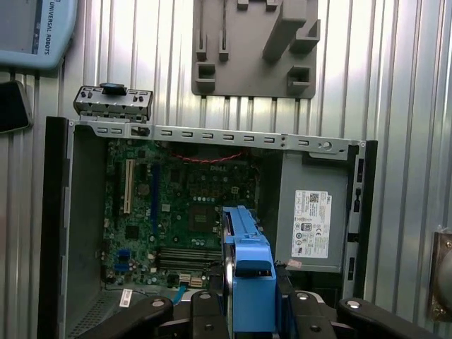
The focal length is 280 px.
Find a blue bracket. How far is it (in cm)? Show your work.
Pixel: (255, 275)
Edge pixels: (234, 271), (273, 267)
Size in pixels = sqrt((273 - 234)^2 + (271 - 267)^2) = 39 px
Actual size ≈ 1.9 cm
Distance from the camera = focal length * actual size / size in pixels = 280 * 1.9 / 39 = 13.6 cm
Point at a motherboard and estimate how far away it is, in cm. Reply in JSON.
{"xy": [168, 191], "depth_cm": 45.5}
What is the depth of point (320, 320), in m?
0.09
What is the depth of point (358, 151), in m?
0.31
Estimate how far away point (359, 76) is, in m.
0.47
